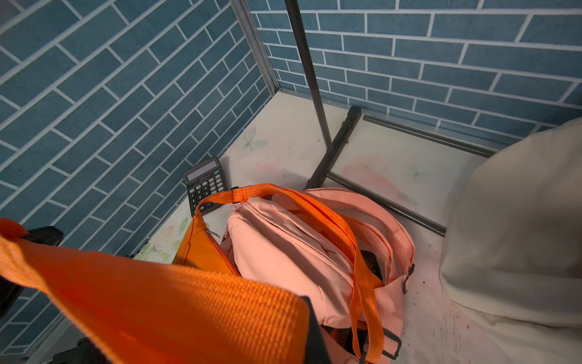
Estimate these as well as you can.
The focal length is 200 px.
Report the depth value at point (262, 200).
=> 14.7 in.
Tell me which of point (279, 156) and point (452, 77) is more distant from the lens.
=> Point (279, 156).
I want to know how far point (503, 295) is from the camera.
=> 9.7 in.
